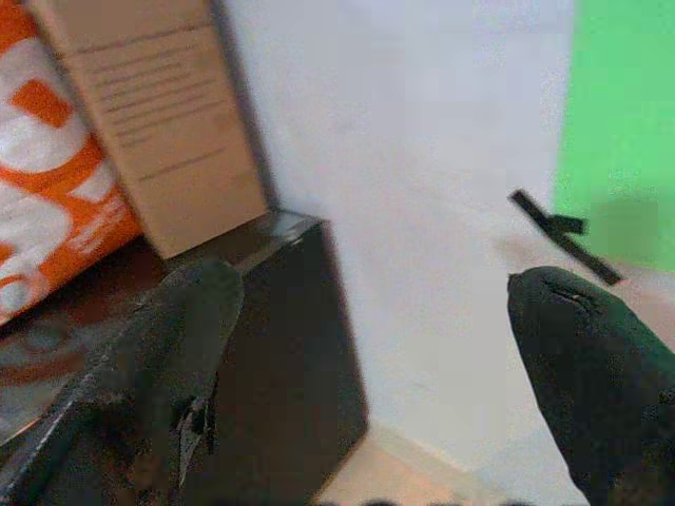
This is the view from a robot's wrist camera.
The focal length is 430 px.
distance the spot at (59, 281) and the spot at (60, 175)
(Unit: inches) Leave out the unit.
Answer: 5.3
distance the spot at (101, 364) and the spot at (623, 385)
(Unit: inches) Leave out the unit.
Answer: 3.0
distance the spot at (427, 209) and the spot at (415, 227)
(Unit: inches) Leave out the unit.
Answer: 1.4
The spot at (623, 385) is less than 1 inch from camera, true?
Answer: no
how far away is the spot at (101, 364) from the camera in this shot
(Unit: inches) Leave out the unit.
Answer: 2.4
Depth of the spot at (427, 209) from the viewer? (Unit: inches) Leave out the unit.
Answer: 19.8
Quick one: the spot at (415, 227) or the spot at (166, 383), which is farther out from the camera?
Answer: spot at (415, 227)
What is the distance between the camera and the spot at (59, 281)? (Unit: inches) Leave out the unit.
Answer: 21.3
